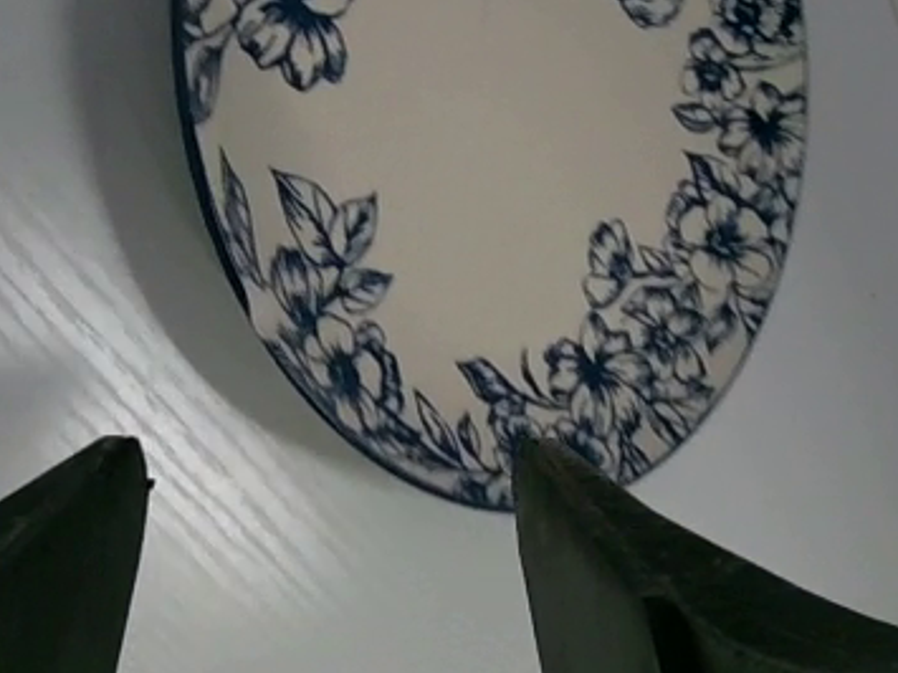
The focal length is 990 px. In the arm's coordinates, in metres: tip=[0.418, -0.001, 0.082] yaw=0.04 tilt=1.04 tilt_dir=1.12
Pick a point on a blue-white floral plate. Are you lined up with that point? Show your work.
Blue-white floral plate: pixel (522, 82)
Where the gripper would land if lowered straight down: (139, 424)
Offset right in the image ~ 0.101 m
Offset up in the image ~ 0.081 m
Image right, in the arm's axes = (cos(yaw), sin(yaw)) = (cos(0.04), sin(0.04)) = (0.999, 0.040)
Image up, in the arm's axes = (-sin(yaw), cos(yaw)) = (-0.040, 0.999)
Move = offset right * image right + offset up * image up = 0.101 * (0.999, 0.040) + 0.081 * (-0.040, 0.999) = (0.098, 0.085) m
Goal = tip + move = (0.418, -0.001) + (0.098, 0.085) = (0.516, 0.084) m
Distance to move = sqrt(0.098**2 + 0.085**2) = 0.130 m
Lined up (within 0.02 m)? 0.130 >= 0.02, so no
